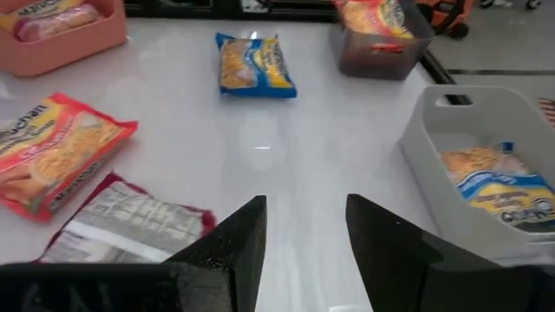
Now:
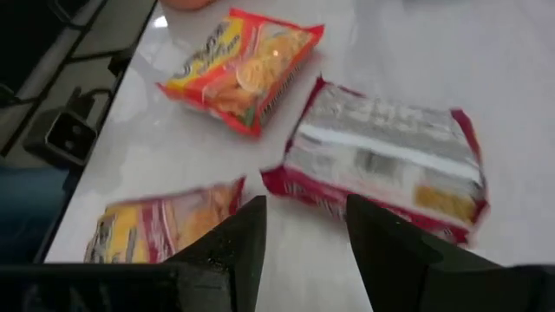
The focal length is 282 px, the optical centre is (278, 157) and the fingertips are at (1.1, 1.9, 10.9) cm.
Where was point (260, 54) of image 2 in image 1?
[66, 144]
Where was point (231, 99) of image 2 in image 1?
[18, 188]
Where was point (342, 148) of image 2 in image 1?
[99, 244]
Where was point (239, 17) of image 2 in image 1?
[60, 102]
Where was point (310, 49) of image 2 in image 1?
[123, 140]
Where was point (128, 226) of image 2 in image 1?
out of view
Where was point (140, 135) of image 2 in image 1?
out of view
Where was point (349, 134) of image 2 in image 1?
[108, 232]
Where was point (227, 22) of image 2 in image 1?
[46, 105]
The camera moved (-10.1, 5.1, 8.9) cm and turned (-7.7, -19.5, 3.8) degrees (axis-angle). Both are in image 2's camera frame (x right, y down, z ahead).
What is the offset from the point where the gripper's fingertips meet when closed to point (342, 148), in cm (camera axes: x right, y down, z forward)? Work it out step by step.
Match in image 1: (99, 244)
Lens distortion: small
Corrected for the turn = (99, 244) rotated by (7.7, 19.5, -3.8) degrees = (220, 202)
Parallax in x = 220 - 342 = -122 px
Pixels from centre = 220 - 278 = -58 px
Depth = (focal length · move right - pixels from centre · move ahead) / parallax = (282 · (-10.1) - (-58) · 8.9) / (-122) = (-2848.2 - (-516.2)) / (-122) = -2332 / (-122) = 19.1 cm
Right of the camera = (x - centre x) · depth / focal length = (342 - 278) · 19.1 / 282 = 4.3 cm
Down from the camera = (y - centre y) · depth / focal length = (148 - 157) · 19.1 / 282 = -0.6 cm
From the fingertips = (right, down, depth) - fingertips = (4.3, -0.6, 19.1) - (1.1, 1.9, 10.9) = (3.2, -2.5, 8.2) cm
Between the fingers? no
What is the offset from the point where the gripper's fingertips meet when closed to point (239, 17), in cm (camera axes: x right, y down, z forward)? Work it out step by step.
Match in image 1: (60, 102)
Lens distortion: small
Corrected for the turn = (60, 102) rotated by (7.7, 19.5, -3.8) degrees = (178, 84)
Parallax in y = 84 - 17 = 67 px
Pixels from centre = 84 - 157 = -73 px
Depth = (focal length · move down - pixels from centre · move ahead) / parallax = (282 · 5.1 - (-73) · 8.9) / 67 = (1438.2 - (-649.7)) / 67 = 2087.9 / 67 = 31.2 cm
Right of the camera = (x - centre x) · depth / focal length = (239 - 278) · 31.2 / 282 = -4.3 cm
Down from the camera = (y - centre y) · depth / focal length = (17 - 157) · 31.2 / 282 = -15.5 cm
From the fingertips = (right, down, depth) - fingertips = (-4.3, -15.5, 31.2) - (1.1, 1.9, 10.9) = (-5.4, -17.4, 20.3) cm
Between the fingers? no
